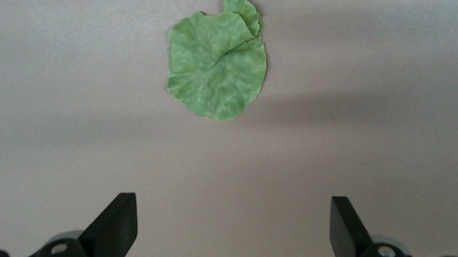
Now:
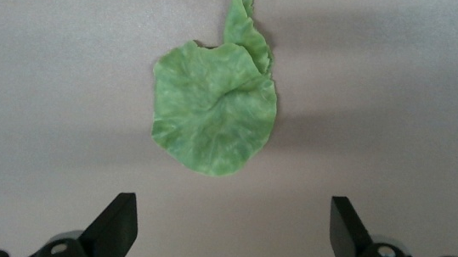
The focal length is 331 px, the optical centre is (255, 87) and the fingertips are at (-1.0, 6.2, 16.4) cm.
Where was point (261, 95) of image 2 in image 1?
[253, 54]
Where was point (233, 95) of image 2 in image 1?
[232, 54]
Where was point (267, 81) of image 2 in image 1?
[258, 43]
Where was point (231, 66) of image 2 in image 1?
[229, 30]
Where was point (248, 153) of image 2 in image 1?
[244, 101]
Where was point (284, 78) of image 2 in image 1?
[276, 52]
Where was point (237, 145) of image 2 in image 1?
[235, 95]
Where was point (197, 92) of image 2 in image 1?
[203, 53]
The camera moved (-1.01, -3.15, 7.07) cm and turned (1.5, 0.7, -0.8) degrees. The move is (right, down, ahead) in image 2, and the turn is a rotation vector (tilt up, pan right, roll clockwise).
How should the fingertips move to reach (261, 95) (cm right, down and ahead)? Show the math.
Match in image 1: (253, 54)
Lens distortion: small
Without the rotation = (253, 54) rotated by (-1.5, -0.7, 0.8) degrees = (249, 63)
Parallax in y = 63 - 95 = -32 px
Pixels from centre = 63 - 87 = -24 px
Depth = (focal length · move down - pixels from centre · move ahead) / parallax = (331 · (-3.15) - (-24) · 7.07) / (-32) = (-1042.65 - (-169.68)) / (-32) = -872.97 / (-32) = 27.3 cm
Right of the camera = (x - centre x) · depth / focal length = (261 - 255) · 27.3 / 331 = 0.5 cm
Down from the camera = (y - centre y) · depth / focal length = (95 - 87) · 27.3 / 331 = 0.7 cm
Offset = (right, down, depth) - fingertips = (0.5, 0.7, 27.3) - (-1.0, 6.2, 16.4) = (1.5, -5.5, 10.9) cm
Between the fingers? no
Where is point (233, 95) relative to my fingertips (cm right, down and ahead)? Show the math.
Match in image 1: (232, 54)
Lens distortion: small
Without the rotation = (232, 54) rotated by (-1.5, -0.7, 0.8) degrees = (228, 62)
Parallax in y = 62 - 95 = -33 px
Pixels from centre = 62 - 87 = -25 px
Depth = (focal length · move down - pixels from centre · move ahead) / parallax = (331 · (-3.15) - (-25) · 7.07) / (-33) = (-1042.65 - (-176.75)) / (-33) = -865.9 / (-33) = 26.2 cm
Right of the camera = (x - centre x) · depth / focal length = (233 - 255) · 26.2 / 331 = -1.7 cm
Down from the camera = (y - centre y) · depth / focal length = (95 - 87) · 26.2 / 331 = 0.6 cm
Offset = (right, down, depth) - fingertips = (-1.7, 0.6, 26.2) - (-1.0, 6.2, 16.4) = (-0.7, -5.6, 9.8) cm
Between the fingers? no
